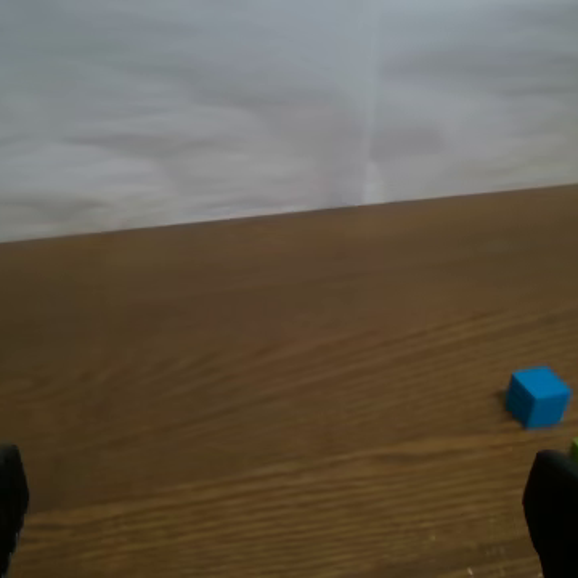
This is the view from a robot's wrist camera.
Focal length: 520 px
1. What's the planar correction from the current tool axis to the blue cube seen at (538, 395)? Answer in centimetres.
right: 15.6, then down: 13.0
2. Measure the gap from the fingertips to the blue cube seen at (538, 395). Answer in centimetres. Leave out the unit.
28.5
